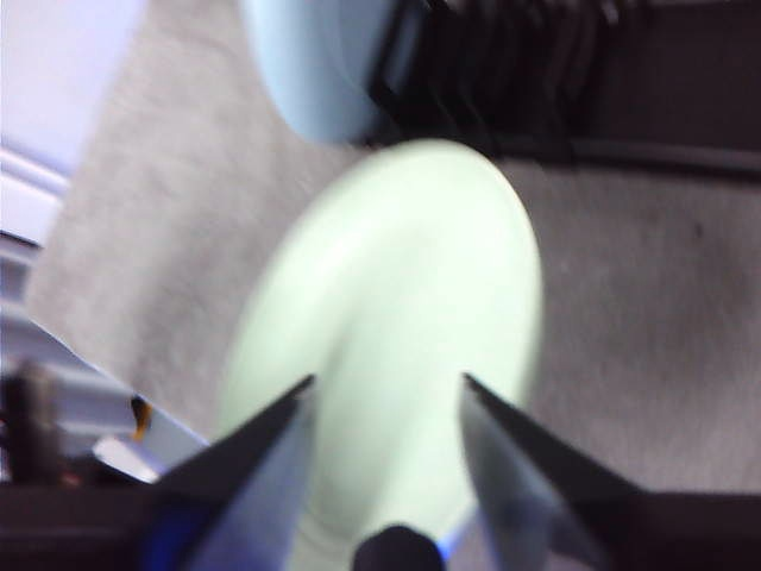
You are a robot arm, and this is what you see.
Forward gap along the gripper's pointing direction between gripper tips and the rack at (x=559, y=71)? (in millimetres) A rough figure will do.
Answer:
202
In the image from the wrist camera, what shift lines the gripper up on the rack at (x=559, y=71)? (in millimetres) A rough figure will do. Positive means right and down.
Answer:
(+94, -74)
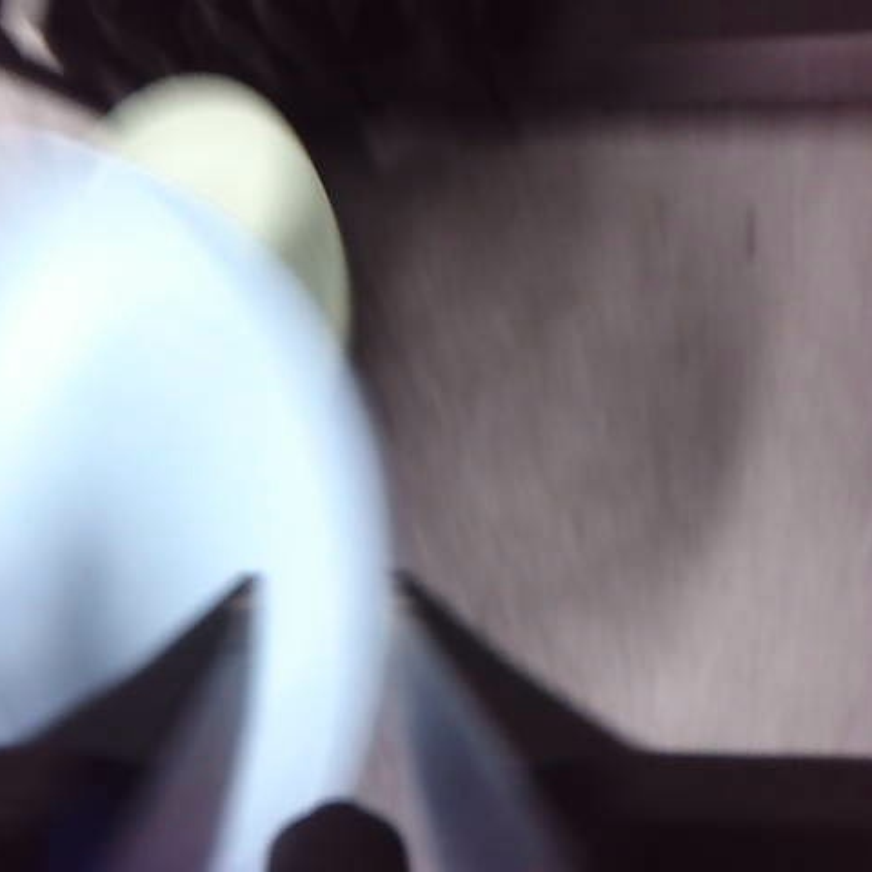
Forward gap along the gripper's pointing direction between gripper tips and the green plate at (x=222, y=164)? (in millimetres) A rough figure will do.
Answer:
218
In the image from the wrist camera, what shift lines the gripper up on the green plate at (x=222, y=164)? (in millimetres) A rough figure will do. Use signs: + is right and down.
Answer:
(-39, -55)
